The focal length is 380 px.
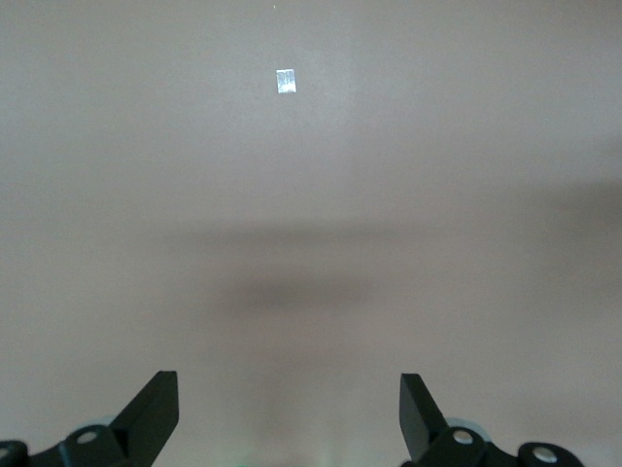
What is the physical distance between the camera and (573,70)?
1.719 feet

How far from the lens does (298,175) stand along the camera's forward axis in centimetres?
54.7

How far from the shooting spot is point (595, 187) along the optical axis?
0.565m

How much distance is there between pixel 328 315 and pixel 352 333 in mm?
49

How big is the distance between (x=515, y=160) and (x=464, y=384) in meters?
0.378

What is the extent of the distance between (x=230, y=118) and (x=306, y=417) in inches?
19.79

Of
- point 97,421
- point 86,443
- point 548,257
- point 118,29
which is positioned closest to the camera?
point 86,443

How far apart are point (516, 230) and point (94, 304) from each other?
0.665 metres

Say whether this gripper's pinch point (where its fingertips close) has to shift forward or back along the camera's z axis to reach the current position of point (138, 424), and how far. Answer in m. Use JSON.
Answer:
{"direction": "back", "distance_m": 0.047}

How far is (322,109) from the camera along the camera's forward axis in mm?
526

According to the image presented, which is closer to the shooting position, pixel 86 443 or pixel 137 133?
pixel 86 443

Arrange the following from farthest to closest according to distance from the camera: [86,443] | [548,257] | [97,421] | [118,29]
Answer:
[97,421] → [548,257] → [118,29] → [86,443]

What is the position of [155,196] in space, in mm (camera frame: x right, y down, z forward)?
(-232, -61, 547)

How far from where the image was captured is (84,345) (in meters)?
0.600

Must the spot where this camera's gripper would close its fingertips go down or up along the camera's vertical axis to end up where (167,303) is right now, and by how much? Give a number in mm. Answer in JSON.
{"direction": "down", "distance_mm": 40}

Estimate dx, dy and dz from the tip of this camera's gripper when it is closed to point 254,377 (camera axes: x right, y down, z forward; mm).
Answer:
(-89, 170, 460)

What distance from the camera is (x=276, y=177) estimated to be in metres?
0.546

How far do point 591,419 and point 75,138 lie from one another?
960 millimetres

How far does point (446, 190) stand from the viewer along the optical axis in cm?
55.9

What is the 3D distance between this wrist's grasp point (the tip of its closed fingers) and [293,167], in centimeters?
41.4

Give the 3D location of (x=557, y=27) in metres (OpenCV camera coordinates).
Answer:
(0.332, -0.286, 0.510)

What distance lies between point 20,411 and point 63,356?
5.12 inches

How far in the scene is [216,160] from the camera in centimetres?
53.8

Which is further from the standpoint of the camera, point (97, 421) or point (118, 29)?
point (97, 421)

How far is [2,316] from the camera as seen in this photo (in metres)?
0.584

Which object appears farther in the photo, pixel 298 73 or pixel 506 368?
pixel 506 368

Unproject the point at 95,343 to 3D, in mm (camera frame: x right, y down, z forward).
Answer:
(-350, 170, 600)
